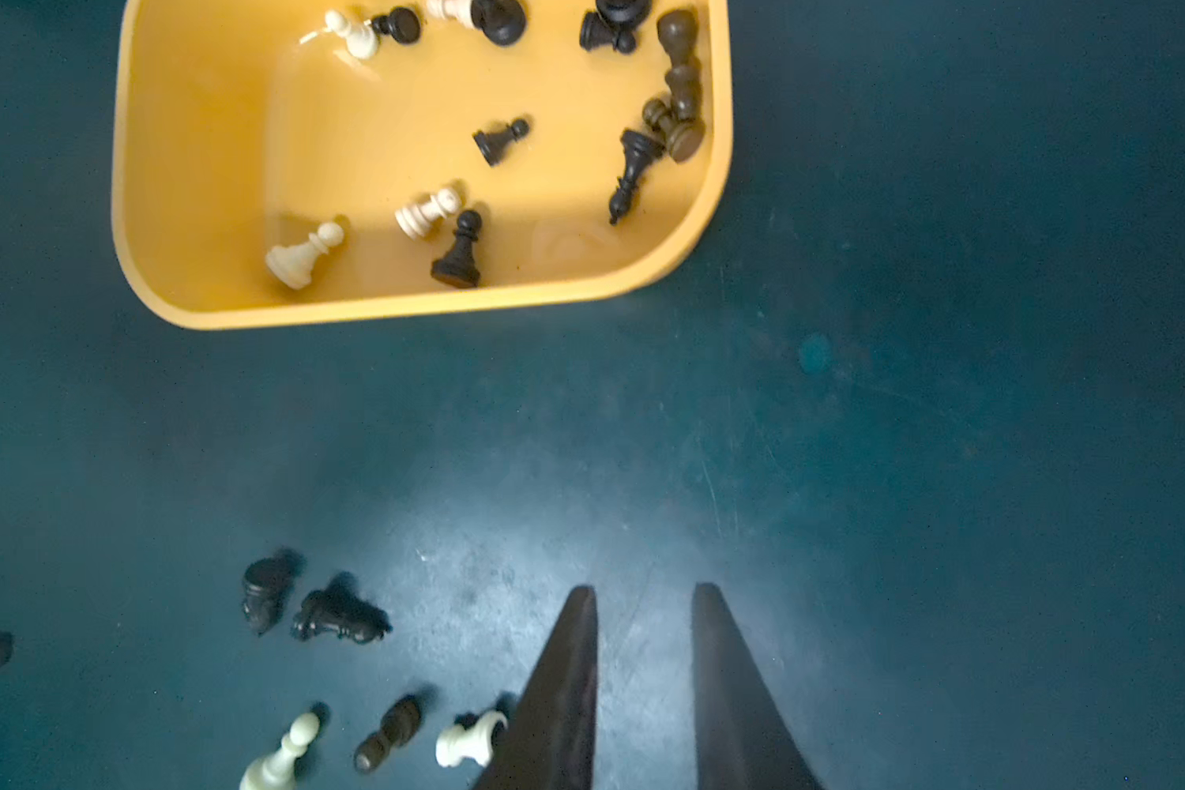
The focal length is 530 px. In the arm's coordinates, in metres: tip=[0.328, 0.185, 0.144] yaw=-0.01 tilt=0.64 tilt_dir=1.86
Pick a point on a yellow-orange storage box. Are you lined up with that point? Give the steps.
Yellow-orange storage box: at (129, 100)
Spot straight below the gripper: (695, 494)
Offset right in the picture ≈ -0.221 m
Offset up in the picture ≈ 0.146 m
Picture right, in the arm's axes = (cos(yaw), sin(yaw)) = (cos(-0.01), sin(-0.01)) = (1.000, -0.010)
Picture up, in the arm's axes = (-sin(yaw), cos(yaw)) = (0.010, 1.000)
Move = offset right × picture right + offset up × picture up = -0.221 × (1.000, -0.010) + 0.146 × (0.010, 1.000) = (-0.220, 0.148) m
Target = tip + move = (0.328, 0.185) + (-0.220, 0.148) = (0.108, 0.333) m
Length of the move = √((-0.220)² + 0.148²) = 0.265 m
Lined up (within 0.02 m)? 0.265 ≥ 0.02, so no
